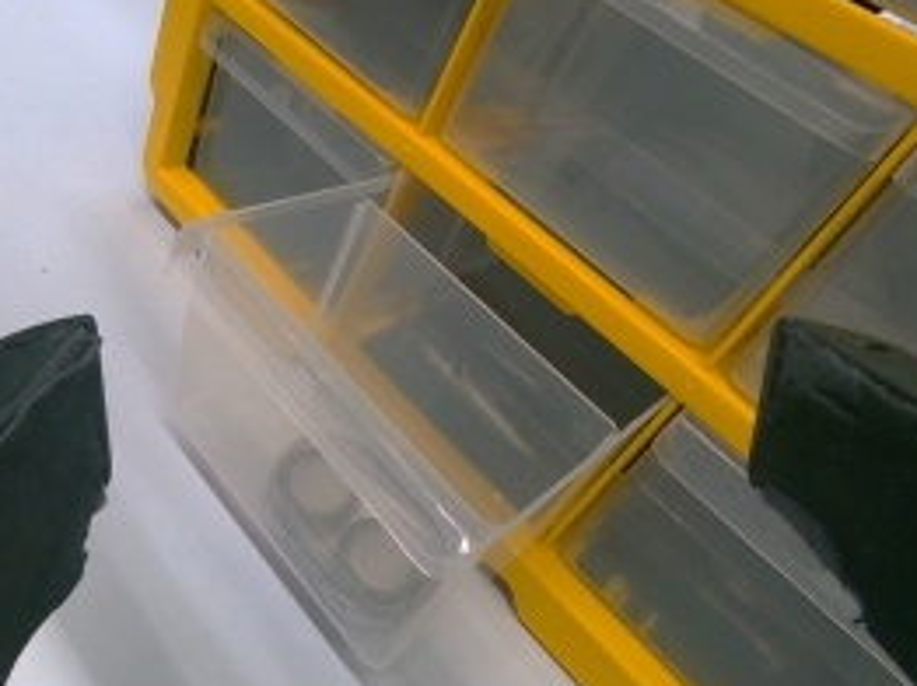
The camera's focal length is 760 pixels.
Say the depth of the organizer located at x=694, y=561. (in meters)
The organizer located at x=694, y=561 sits about 0.234 m away.
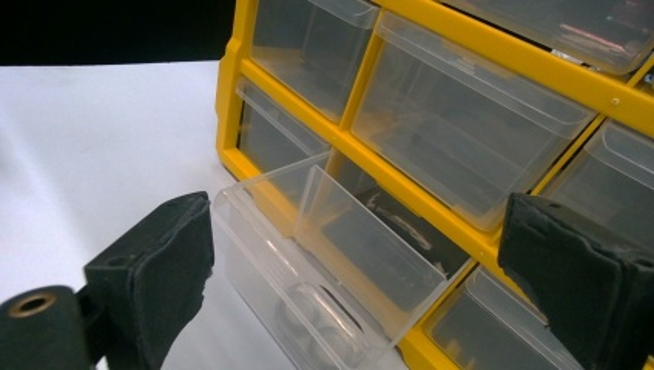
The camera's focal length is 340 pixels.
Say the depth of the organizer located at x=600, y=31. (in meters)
The organizer located at x=600, y=31 sits about 0.137 m away.
